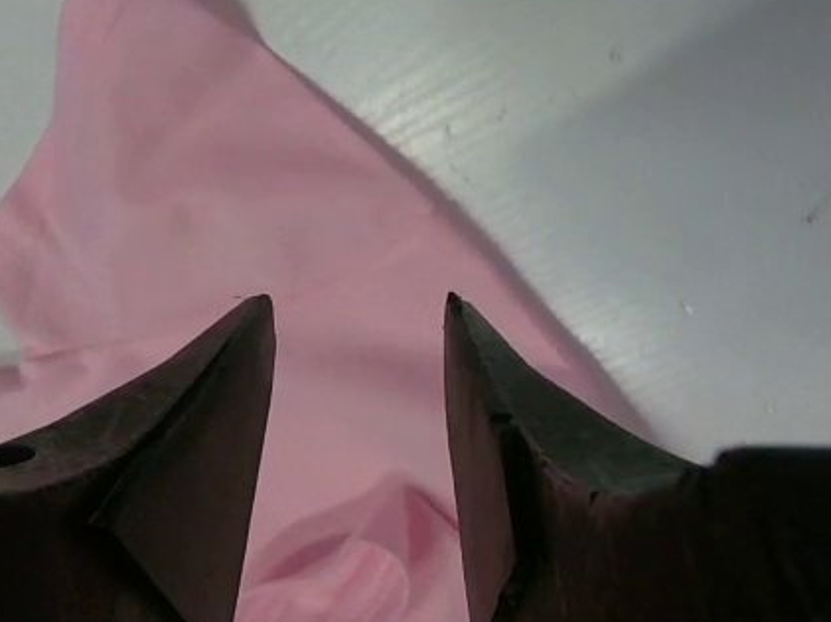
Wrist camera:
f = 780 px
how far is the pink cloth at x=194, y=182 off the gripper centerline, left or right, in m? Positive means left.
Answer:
0.059
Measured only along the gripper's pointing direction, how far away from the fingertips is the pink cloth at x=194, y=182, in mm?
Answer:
94
